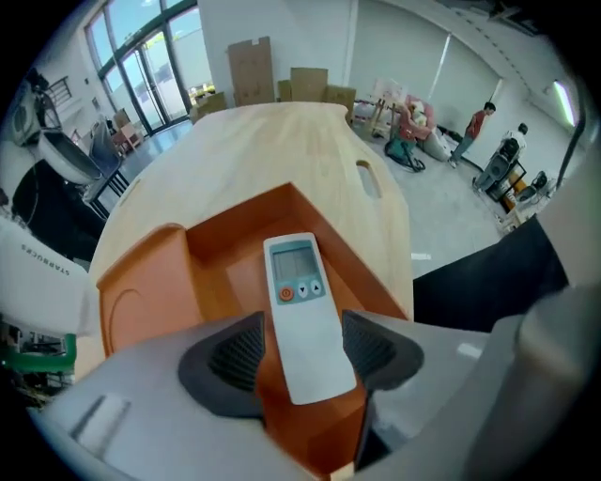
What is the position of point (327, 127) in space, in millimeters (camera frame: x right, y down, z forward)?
(75, -359, 370)

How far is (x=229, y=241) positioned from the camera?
16.9cm

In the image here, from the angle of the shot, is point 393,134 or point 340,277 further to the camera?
point 393,134

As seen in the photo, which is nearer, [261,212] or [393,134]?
[261,212]

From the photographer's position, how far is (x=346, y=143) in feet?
1.037

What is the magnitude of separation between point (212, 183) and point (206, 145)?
0.778ft

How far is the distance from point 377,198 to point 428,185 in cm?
183.0

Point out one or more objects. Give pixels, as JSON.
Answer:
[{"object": "box", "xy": [149, 282]}, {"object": "remote control", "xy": [300, 310]}]

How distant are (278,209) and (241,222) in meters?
0.049

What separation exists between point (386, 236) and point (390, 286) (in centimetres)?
7.2

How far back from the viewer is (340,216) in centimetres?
20.4

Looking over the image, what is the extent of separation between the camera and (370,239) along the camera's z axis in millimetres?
187

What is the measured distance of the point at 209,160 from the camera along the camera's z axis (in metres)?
0.289

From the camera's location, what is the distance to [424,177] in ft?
4.476

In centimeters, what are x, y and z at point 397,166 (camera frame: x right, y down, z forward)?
(114.5, -91.4, 141.7)

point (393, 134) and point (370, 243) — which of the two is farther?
point (393, 134)

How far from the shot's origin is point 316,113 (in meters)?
0.450

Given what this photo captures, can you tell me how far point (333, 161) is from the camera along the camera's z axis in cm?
27.2
